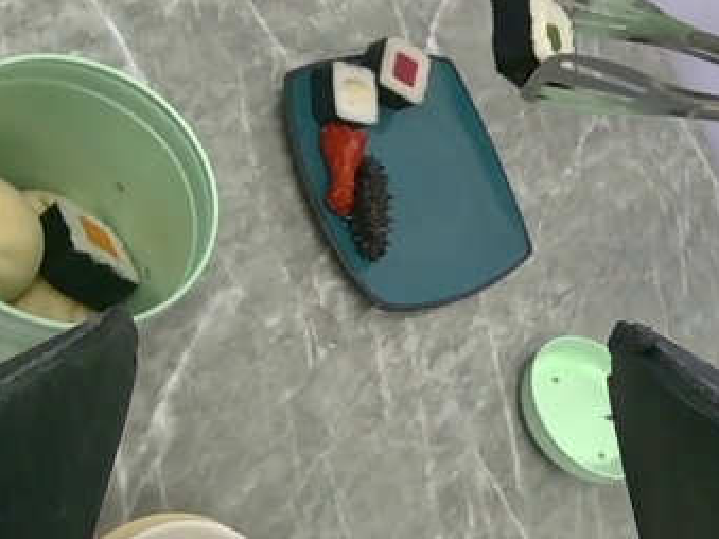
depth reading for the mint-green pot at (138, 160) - 35.0cm
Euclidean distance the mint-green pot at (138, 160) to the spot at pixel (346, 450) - 23.6cm
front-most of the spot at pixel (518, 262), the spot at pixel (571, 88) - the spot at pixel (571, 88)
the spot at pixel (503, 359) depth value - 60.9cm
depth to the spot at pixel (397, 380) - 54.6cm
